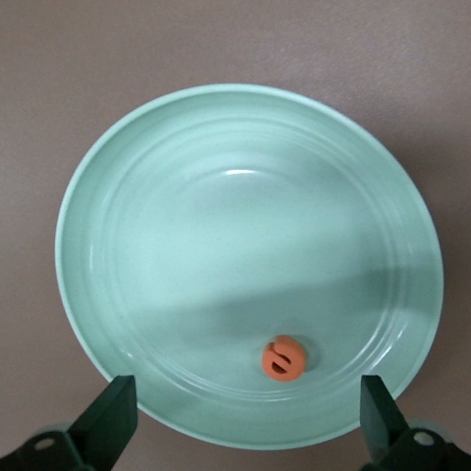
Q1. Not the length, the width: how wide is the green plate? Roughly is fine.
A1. Approximately 19 cm.

